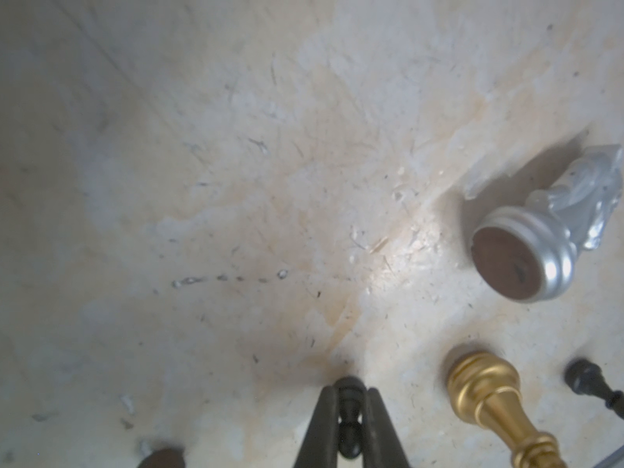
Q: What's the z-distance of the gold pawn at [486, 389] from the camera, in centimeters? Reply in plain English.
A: Relative to the camera, the gold pawn at [486, 389] sits at a depth of 8.9 centimeters.
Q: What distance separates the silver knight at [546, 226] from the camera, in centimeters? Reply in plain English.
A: From where the picture was taken, the silver knight at [546, 226] is about 6.3 centimeters away.
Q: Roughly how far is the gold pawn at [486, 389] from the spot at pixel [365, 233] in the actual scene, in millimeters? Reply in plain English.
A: In the real scene, the gold pawn at [486, 389] and the spot at pixel [365, 233] are separated by 72 millimeters, point to point.
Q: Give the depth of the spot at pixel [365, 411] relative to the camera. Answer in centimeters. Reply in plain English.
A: Seen from the camera, the spot at pixel [365, 411] lies at a depth of 7.8 centimeters.
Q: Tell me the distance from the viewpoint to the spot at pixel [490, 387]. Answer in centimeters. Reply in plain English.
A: In camera coordinates, the spot at pixel [490, 387] has a depth of 8.9 centimeters.
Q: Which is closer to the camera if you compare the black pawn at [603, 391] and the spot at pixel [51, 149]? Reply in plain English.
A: Of the black pawn at [603, 391] and the spot at pixel [51, 149], the camera is closer to the spot at pixel [51, 149].
